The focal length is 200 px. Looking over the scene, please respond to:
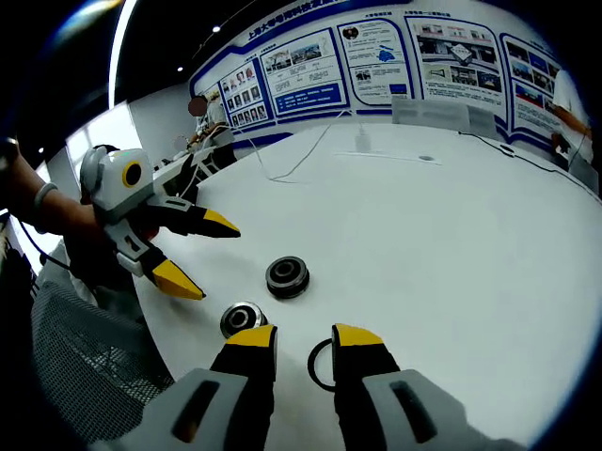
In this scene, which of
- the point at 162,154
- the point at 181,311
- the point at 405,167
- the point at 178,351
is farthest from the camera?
the point at 162,154

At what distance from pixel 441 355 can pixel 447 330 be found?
0.93 inches

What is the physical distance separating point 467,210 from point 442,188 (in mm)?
78

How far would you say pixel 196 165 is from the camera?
1.78m

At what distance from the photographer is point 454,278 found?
15.3 centimetres

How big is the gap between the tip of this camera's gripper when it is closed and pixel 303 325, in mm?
38

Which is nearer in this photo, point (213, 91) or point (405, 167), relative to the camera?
point (405, 167)

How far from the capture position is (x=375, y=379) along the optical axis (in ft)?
0.17

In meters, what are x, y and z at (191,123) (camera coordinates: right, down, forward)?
(-2.525, -2.429, 3.434)

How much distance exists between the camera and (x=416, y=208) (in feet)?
0.84

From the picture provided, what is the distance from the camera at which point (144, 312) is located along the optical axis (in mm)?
195

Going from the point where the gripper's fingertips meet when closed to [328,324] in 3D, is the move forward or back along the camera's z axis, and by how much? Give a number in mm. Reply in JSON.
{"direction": "forward", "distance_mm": 29}

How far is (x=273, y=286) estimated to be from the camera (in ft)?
0.59

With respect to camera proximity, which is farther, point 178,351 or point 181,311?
point 181,311

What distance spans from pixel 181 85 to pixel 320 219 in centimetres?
509.0

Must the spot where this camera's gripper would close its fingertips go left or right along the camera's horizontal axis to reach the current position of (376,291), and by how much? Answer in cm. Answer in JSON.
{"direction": "right", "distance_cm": 6.2}

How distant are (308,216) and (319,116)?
2392mm

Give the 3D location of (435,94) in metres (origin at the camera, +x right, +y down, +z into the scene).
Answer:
(1.269, -1.334, 1.256)

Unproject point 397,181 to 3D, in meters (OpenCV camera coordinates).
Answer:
(0.172, -0.094, 0.333)

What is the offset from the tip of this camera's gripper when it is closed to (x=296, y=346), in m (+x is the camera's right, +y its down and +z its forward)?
(-0.010, 0.031, 0.018)

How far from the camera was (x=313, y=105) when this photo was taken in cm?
213.3

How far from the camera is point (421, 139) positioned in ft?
1.83

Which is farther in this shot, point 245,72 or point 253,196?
point 245,72

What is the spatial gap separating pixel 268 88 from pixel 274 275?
297.8 cm

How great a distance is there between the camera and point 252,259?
0.24 m

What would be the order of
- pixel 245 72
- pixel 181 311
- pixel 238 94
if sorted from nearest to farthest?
pixel 181 311
pixel 245 72
pixel 238 94

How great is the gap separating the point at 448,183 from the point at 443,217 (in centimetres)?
12.4
